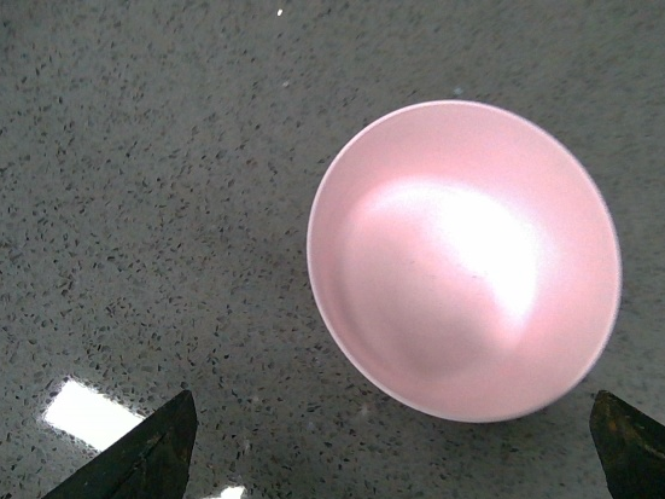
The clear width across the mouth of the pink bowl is 11.4 cm.
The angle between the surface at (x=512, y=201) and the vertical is 24 degrees.
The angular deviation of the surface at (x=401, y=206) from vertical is 58 degrees.
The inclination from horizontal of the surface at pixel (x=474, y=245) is 4 degrees.
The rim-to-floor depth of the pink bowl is 4.4 cm.
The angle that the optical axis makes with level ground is 72 degrees.
